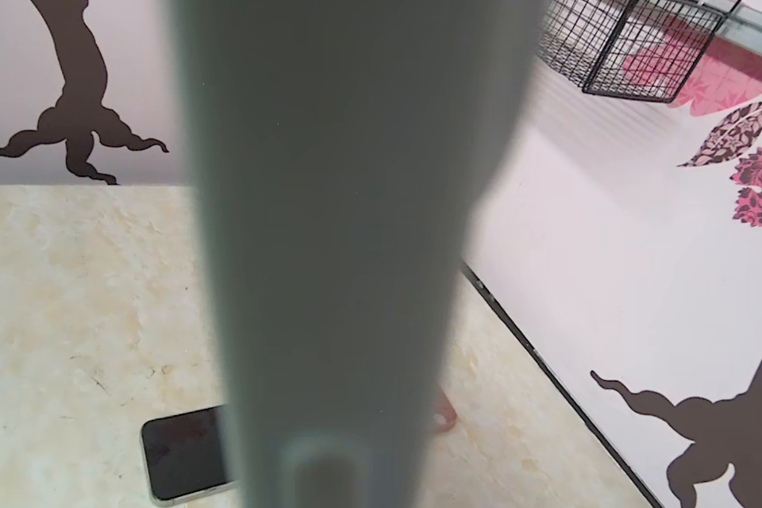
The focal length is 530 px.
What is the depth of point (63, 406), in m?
0.46
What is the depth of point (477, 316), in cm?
73.2
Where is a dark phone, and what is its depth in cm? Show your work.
Position in the image: (182, 439)
Opposite edges: (178, 414), (192, 496)
Apparent span = sqrt((192 - 178)^2 + (496 - 414)^2) = 83 px
True span ≈ 6.6 cm
Distance = focal length * true span / apparent span = 530 * 6.6 / 83 = 42.1 cm
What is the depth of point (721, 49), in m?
0.55
